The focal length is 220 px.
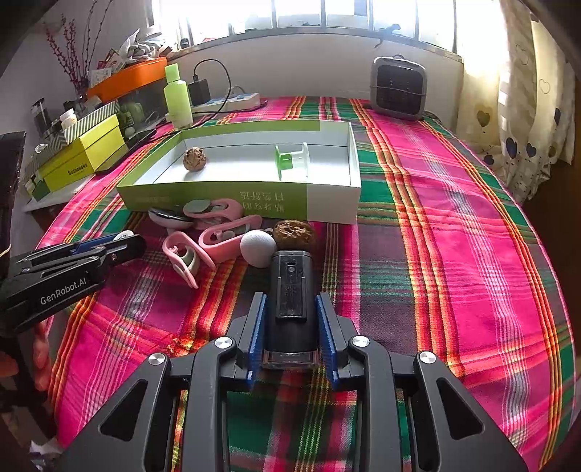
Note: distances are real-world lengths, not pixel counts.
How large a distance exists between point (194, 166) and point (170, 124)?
375mm

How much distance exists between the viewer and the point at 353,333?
0.084 metres

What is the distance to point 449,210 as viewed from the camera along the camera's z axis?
0.575ft

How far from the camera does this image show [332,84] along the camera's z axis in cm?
52.3

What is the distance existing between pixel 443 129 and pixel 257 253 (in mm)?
489

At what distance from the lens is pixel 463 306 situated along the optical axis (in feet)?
0.371

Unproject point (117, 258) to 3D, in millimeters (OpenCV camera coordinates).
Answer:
(-126, 11, 129)

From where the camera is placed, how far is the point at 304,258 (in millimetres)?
127

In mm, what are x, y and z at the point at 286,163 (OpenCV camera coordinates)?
(-2, -75, 201)

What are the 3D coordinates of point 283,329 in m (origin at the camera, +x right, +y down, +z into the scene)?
(-0.002, 0.041, 0.102)

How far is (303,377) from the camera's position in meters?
0.100

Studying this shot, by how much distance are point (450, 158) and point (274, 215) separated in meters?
0.286

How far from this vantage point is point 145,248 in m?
0.162

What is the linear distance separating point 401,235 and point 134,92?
72.5cm

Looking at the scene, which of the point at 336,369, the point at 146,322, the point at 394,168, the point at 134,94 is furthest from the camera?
the point at 134,94

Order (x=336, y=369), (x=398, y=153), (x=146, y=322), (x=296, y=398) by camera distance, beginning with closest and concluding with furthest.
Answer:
(x=336, y=369)
(x=296, y=398)
(x=146, y=322)
(x=398, y=153)

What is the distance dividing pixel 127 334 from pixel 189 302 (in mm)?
56

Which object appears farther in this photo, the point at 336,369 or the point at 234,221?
the point at 234,221

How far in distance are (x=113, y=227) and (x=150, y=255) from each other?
9.2 centimetres

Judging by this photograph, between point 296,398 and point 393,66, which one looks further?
point 393,66

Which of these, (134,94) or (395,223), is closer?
(395,223)

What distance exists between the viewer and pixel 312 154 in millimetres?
248

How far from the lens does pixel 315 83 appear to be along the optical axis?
0.529 meters
